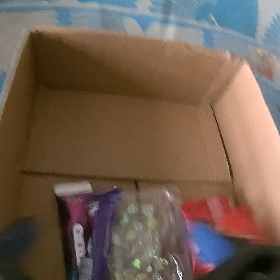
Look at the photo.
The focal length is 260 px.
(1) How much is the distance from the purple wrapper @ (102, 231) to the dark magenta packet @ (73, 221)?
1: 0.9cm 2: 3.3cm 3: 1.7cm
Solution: 2
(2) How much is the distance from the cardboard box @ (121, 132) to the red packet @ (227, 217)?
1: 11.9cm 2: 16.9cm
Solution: 2
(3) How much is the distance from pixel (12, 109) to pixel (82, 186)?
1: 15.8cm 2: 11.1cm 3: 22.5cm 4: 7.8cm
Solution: 2
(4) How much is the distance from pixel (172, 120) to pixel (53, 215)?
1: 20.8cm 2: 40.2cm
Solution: 1
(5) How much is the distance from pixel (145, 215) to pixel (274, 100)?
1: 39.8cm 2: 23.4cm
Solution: 1
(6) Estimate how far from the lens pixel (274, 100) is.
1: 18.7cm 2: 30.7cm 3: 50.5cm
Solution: 3
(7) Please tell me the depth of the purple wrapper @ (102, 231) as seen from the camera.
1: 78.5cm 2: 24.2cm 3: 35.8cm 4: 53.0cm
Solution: 2
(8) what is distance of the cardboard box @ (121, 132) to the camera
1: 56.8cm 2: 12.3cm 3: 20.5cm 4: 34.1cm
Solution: 4
